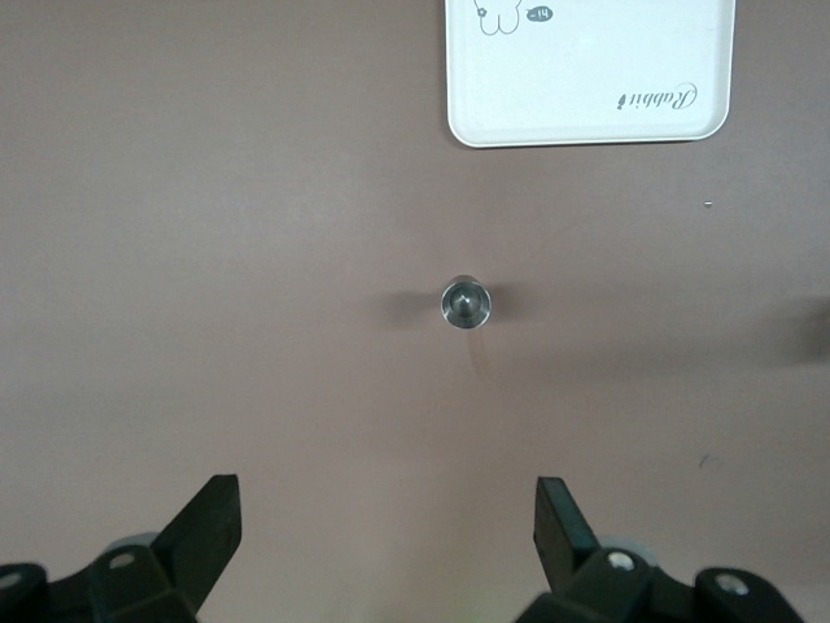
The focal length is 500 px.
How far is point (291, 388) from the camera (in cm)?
62.4
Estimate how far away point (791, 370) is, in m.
0.601
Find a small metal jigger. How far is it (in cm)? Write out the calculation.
Position in the image: (464, 303)
Edges: (441, 303), (492, 303)
Size in pixels = 492 - 441 = 51 px
Physical size: about 5.9 cm
Distance from the camera = focal length * physical size / size in pixels = 500 * 5.9 / 51 = 57.8 cm
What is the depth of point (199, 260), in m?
0.603
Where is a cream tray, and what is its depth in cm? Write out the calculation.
Position in the image: (592, 79)
Edges: (446, 73), (730, 73)
Size in pixels = 730 - 446 = 284 px
Physical size: about 31.5 cm
Distance from the camera = focal length * physical size / size in pixels = 500 * 31.5 / 284 = 55.5 cm
